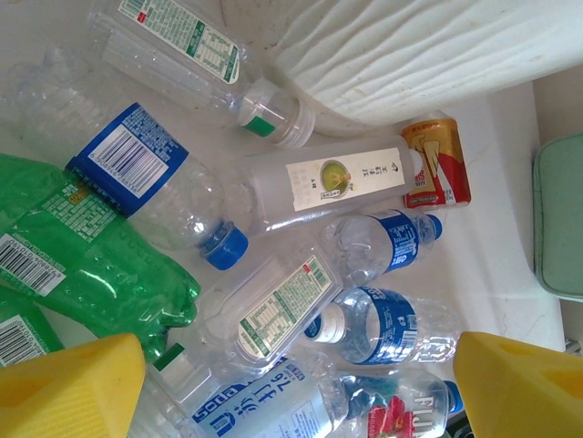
A tight bounding box around the white label at (337, 178) must grow to also include the white-green label at (175, 25). Which side edge has to be pushed outward, the left or right one? Answer in JSON.
Answer:
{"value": "left"}
If x runs from the photo's left edge rightward, is the white label at (337, 178)'s x minus the blue label at (132, 157)'s x positive? Answer in JSON.
Answer:
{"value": "yes"}
With two side-by-side cameras at this spot, which would have the bigger pixel offset between views: the white label at (337, 178) or the green bottle at (71, 255)? Answer in JSON.
Answer:
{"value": "the green bottle"}
Would at least one of these be false in the camera view: 'the blue label at (132, 157) is right of the gripper', 'the gripper is left of the blue label at (132, 157)'? Answer in JSON.
Answer:
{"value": "yes"}
If something struck the white-green label at (175, 25) on its right as seen in the photo, would the white-green label at (175, 25) move toward the middle or the edge of the frame? Answer in JSON.
Answer:
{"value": "the edge"}
After a quarter turn clockwise of the image, which of the white-green label at (175, 25) or the green bottle at (71, 255) lies closer to the right edge? Answer in JSON.
Answer:
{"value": "the white-green label"}
